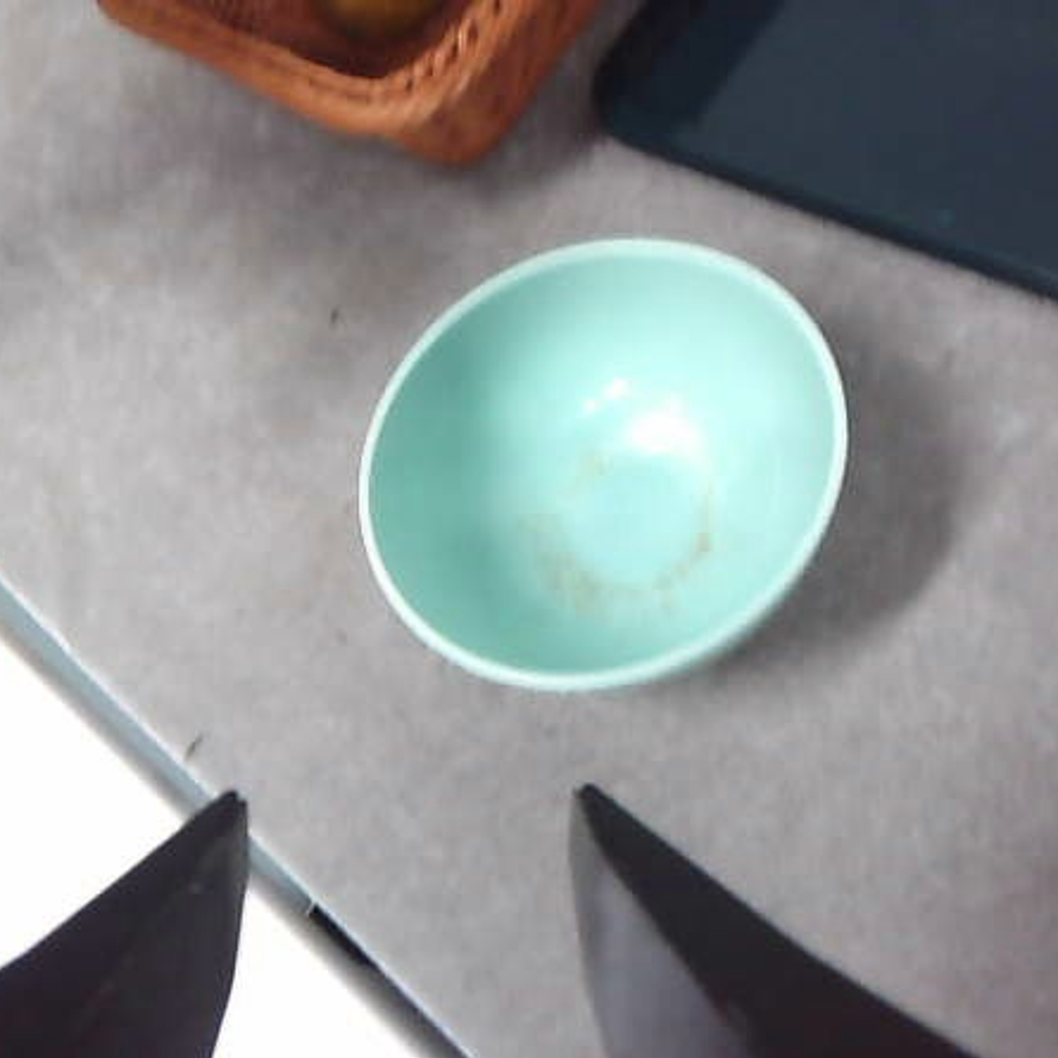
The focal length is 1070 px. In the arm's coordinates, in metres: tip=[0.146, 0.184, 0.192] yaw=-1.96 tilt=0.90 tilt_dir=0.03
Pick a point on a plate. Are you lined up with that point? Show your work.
Plate: at (909, 122)
Going straight down, the gripper lands at: (716, 954)
Gap right in the picture ≈ 0.082 m
Gap up in the picture ≈ 0.225 m
Picture right, in the arm's axes = (cos(yaw), sin(yaw)) = (cos(-1.96), sin(-1.96)) = (-0.379, -0.925)
Picture up, in the arm's axes = (-sin(yaw), cos(yaw)) = (0.925, -0.379)
Move = gap right × picture right + gap up × picture up = 0.082 × (-0.379, -0.925) + 0.225 × (0.925, -0.379) = (0.177, -0.161) m
New position = tip + move = (0.146, 0.184) + (0.177, -0.161) = (0.323, 0.023) m
Length of the move = √(0.177² + (-0.161)²) = 0.239 m
Lined up (within 0.02 m)? 0.239 ≥ 0.02, so no
